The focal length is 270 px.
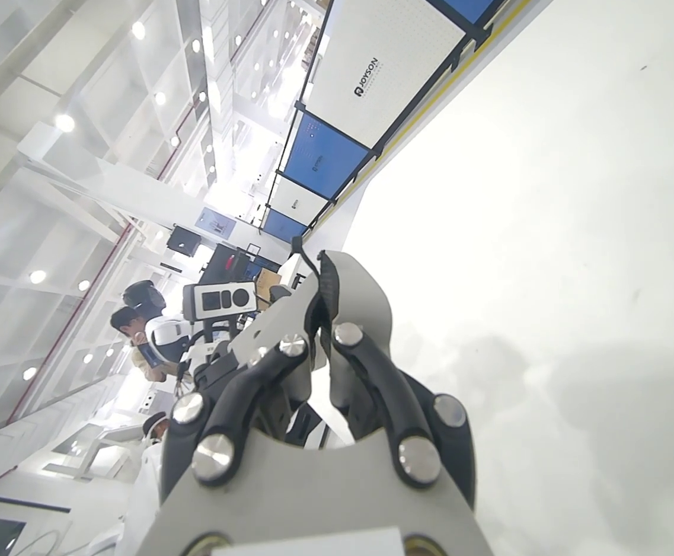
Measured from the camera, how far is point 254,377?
0.080 m

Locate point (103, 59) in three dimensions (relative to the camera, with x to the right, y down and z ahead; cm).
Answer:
(-269.8, -253.2, 298.1)

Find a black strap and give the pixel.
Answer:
(306, 259)

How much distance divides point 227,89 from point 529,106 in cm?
593.3

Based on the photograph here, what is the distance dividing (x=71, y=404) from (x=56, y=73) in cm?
506.8

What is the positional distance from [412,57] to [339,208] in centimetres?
190.1

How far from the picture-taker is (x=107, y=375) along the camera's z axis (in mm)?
5097

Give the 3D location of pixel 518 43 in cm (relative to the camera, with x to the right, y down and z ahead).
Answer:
(24.3, -31.4, 34.4)

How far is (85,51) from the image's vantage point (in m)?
2.869

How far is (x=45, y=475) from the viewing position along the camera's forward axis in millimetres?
3966

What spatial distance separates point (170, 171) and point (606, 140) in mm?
5651

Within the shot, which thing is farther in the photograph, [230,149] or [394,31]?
[230,149]

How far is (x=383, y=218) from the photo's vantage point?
530 mm

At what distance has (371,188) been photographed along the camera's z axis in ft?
2.213

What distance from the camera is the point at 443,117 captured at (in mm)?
455

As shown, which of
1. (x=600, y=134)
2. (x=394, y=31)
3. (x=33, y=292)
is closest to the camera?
(x=600, y=134)

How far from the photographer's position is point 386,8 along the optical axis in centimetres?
174.2

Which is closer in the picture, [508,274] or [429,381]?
[508,274]
